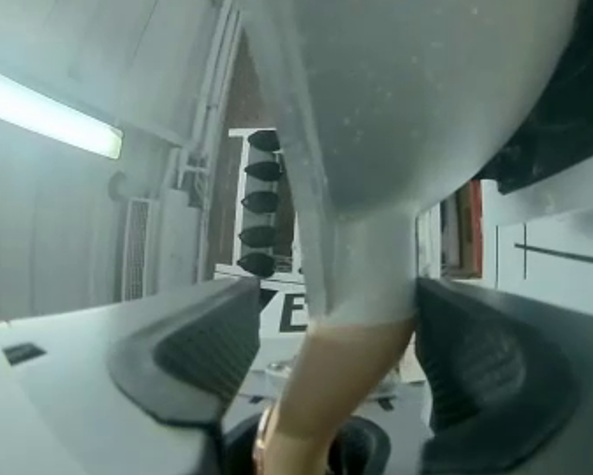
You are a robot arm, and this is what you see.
I need the depth offset of the surface at [266, 124] relative to the surface at [109, 171], please. Use meters. Number only.
0.66
the camera and the surface at [219, 185] less than 1.1 metres apart? Yes or no?
no
If you measured from the camera, would the surface at [192, 60] or the surface at [136, 69] be closer?
surface at [136, 69]
Estimate depth: the surface at [463, 240]. Use meters. Number only.
1.78
I'd like to know the distance between the surface at [192, 60] and the surface at [109, 171]. Use meters. Number only.
1.41
